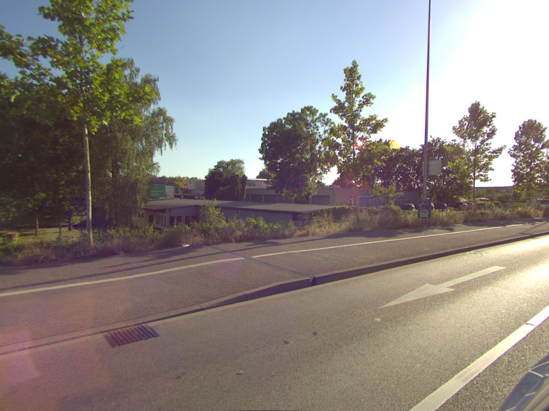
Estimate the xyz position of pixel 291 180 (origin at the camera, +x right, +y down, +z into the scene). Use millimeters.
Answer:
(2304, -3240, 45489)

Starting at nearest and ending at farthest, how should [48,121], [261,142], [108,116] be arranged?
[48,121], [108,116], [261,142]

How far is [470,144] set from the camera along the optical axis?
25086mm

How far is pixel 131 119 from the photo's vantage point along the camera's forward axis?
9764mm

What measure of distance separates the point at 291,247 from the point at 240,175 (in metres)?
61.6

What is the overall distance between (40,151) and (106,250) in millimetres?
28968

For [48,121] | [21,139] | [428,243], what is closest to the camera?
[48,121]

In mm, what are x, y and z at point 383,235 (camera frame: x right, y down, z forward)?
(3805, 1016, 12063)

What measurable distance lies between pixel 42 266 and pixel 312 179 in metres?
42.7

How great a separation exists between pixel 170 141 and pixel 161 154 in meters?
3.41

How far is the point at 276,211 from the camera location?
3097 centimetres

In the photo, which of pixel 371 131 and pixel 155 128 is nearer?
pixel 371 131

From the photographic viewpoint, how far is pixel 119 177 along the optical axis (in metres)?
30.8

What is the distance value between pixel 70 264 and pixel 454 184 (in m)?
77.6

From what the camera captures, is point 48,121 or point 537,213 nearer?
point 48,121

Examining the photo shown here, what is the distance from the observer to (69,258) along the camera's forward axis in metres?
7.51

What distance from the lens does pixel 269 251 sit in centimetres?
818

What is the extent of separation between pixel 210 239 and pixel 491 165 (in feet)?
71.9

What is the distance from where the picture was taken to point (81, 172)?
30612 mm

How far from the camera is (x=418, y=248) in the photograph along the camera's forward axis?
9721 mm

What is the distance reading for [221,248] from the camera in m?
8.53

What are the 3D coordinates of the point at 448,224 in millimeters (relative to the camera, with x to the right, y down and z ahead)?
(8755, 914, 17420)

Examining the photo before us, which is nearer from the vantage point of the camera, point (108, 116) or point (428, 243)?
point (108, 116)
